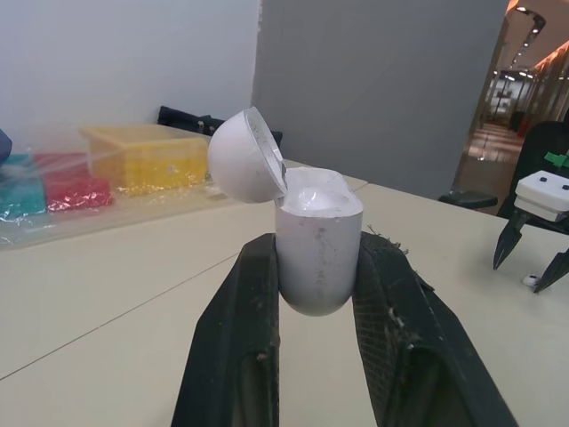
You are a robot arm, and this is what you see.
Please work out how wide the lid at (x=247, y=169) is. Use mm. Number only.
18

